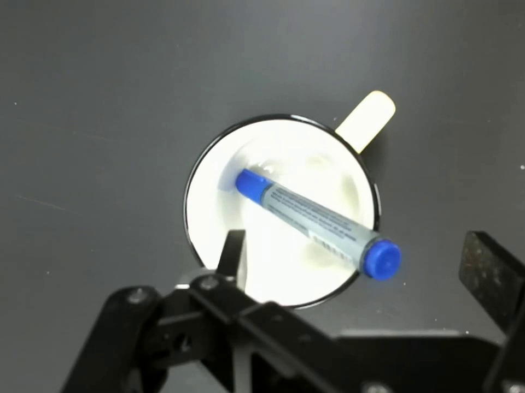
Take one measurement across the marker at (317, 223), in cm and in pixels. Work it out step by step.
Actual span ≈ 1.7 cm
Edge pixels: (308, 237), (327, 208)
Apparent span = √((327 − 308)² + (237 − 208)²) = 35 px
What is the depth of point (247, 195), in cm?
25.0
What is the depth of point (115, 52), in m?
0.28
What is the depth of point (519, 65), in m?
0.25
